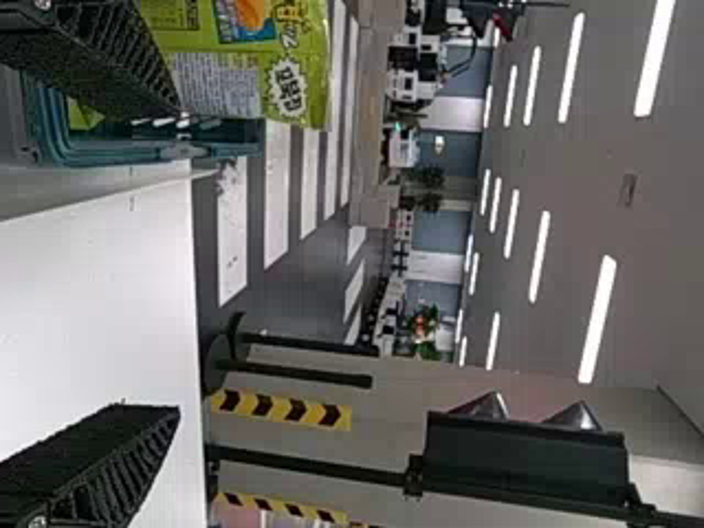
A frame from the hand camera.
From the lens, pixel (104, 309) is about 1.7 ft away.
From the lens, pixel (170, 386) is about 2.2 ft away.
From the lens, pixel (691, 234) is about 9.3 ft away.
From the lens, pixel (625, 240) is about 12.4 ft away.
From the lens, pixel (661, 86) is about 11.2 ft away.
